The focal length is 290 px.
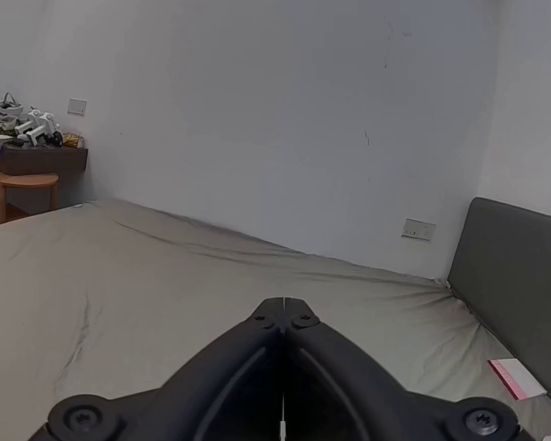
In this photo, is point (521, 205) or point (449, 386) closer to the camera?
point (449, 386)

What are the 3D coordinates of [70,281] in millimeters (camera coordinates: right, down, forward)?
(-612, 204, 727)

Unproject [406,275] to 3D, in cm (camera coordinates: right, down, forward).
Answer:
(68.8, 30.9, 143.4)

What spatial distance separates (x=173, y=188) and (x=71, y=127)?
0.909 metres

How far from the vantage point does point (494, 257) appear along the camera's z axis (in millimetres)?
1027

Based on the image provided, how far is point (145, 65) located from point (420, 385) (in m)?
1.913

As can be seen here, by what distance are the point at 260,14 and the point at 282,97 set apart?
1.626ft

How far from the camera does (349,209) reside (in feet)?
4.710

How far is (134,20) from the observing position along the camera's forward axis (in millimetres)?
1357

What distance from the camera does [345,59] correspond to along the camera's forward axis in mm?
1275

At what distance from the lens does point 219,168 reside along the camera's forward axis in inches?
58.15

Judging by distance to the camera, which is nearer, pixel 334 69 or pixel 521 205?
pixel 521 205

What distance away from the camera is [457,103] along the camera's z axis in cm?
124.0

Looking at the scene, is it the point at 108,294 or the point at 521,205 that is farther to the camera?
the point at 521,205

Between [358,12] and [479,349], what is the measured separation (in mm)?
1634

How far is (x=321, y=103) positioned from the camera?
1.341 meters

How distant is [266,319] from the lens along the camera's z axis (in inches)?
3.85

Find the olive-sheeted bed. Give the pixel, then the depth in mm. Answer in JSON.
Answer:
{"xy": [166, 294], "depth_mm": 848}
